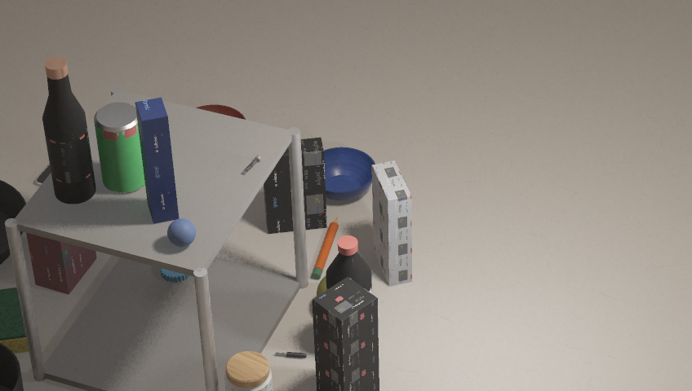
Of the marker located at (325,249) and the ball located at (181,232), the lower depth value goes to the ball.
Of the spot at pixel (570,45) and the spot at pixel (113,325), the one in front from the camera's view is the spot at pixel (113,325).
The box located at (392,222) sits 3.00 m from the camera.
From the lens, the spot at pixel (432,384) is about 2.92 m away.
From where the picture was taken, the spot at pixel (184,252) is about 2.69 m away.
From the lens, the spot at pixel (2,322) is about 2.99 m away.
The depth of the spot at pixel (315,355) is 2.86 m.
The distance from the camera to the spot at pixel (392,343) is 2.99 m.
